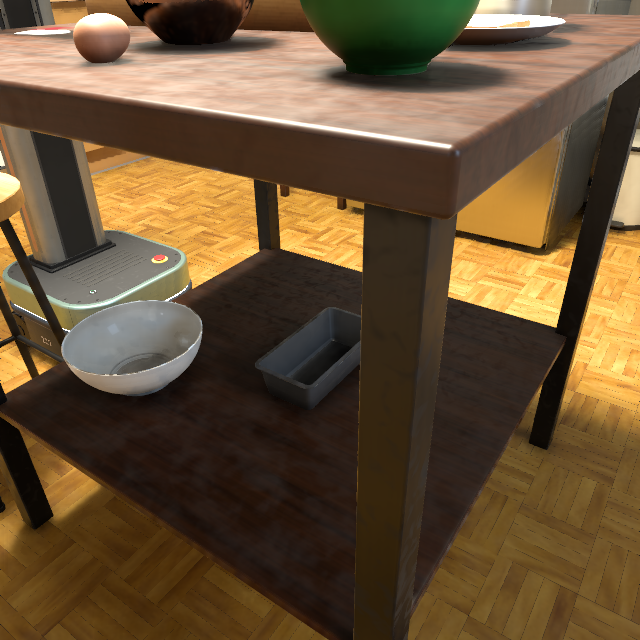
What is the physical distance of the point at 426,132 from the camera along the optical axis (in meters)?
0.30

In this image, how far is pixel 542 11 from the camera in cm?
74.4

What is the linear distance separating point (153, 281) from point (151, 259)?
5.45 inches

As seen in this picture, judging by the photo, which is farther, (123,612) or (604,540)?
(604,540)

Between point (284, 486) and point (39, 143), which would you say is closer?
point (284, 486)

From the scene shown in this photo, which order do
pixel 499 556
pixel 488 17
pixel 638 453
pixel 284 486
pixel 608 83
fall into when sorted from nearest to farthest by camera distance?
pixel 608 83, pixel 488 17, pixel 284 486, pixel 499 556, pixel 638 453

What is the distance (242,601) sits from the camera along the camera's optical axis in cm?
103.7

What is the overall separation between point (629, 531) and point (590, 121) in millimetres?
1723

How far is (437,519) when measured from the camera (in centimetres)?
79.8

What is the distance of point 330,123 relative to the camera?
32.0 centimetres

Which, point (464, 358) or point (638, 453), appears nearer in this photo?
point (464, 358)

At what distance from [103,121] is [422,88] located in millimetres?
235

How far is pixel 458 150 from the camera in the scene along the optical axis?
0.28 m

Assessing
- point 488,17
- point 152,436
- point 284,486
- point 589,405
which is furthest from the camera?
point 589,405

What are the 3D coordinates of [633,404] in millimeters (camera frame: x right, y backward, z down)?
(821, -1478, 221)

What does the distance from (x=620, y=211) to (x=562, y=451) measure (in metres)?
1.48

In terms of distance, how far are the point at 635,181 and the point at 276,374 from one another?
2.03 meters

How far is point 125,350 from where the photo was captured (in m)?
1.13

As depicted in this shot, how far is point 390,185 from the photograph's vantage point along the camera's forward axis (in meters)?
0.30

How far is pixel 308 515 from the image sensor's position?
2.652 feet

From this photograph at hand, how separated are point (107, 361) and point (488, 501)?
84.6cm

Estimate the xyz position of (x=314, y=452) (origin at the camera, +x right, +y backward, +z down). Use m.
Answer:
(-0.009, -0.913, 0.214)

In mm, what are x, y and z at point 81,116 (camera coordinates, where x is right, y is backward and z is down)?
(-182, -430, -155)
